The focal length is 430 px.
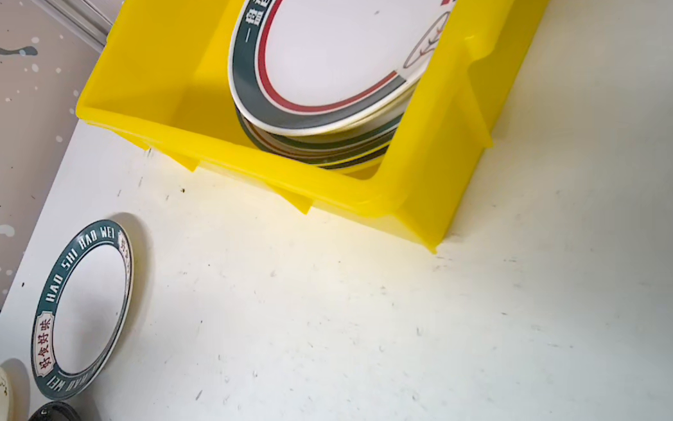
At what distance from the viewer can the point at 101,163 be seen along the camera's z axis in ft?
1.748

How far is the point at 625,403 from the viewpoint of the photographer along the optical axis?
20.7cm

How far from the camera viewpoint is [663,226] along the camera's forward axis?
227mm

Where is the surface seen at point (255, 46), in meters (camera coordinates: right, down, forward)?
(-0.063, -0.113, 0.325)

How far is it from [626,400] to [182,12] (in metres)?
0.469

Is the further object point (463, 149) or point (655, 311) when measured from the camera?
point (463, 149)

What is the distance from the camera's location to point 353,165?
0.908 ft

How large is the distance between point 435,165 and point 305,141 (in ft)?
0.265

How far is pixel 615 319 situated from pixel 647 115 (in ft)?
0.325

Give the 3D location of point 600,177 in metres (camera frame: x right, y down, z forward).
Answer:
(0.130, -0.014, 0.248)

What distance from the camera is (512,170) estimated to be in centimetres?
27.0

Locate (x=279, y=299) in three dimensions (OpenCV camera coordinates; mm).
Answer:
(-44, 62, 313)

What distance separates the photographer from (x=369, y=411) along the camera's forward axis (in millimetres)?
253

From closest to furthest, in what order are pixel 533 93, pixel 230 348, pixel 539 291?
1. pixel 539 291
2. pixel 533 93
3. pixel 230 348

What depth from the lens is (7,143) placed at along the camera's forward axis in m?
0.597

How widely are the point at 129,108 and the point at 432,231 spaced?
1.096ft

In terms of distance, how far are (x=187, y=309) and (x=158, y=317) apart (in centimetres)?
3.8

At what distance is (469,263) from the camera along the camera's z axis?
26.1 cm

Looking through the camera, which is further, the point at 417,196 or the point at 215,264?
the point at 215,264

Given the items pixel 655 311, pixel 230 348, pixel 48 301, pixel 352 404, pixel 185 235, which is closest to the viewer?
pixel 655 311

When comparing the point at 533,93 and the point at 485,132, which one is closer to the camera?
the point at 485,132

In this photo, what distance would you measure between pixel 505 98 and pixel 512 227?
0.244 feet

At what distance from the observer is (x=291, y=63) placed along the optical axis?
30.6 cm
